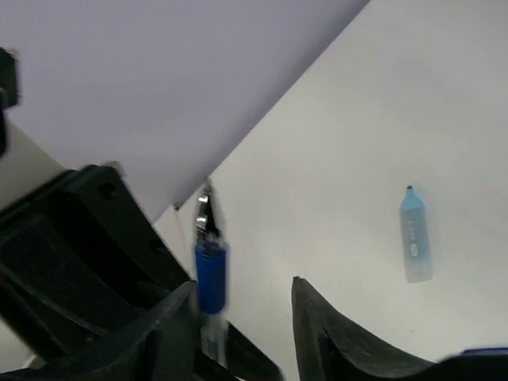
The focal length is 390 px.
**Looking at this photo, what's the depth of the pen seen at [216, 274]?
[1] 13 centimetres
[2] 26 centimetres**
[1]

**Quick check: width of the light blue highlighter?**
2 centimetres

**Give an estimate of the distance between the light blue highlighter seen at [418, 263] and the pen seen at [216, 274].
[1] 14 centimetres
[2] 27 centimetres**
[2]

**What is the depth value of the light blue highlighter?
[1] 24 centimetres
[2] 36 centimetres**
[2]

